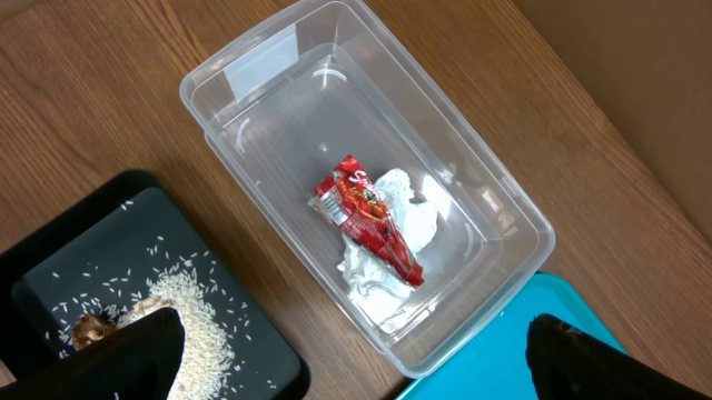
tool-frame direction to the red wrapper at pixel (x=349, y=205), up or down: down
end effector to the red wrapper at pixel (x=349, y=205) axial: 0.230 meters
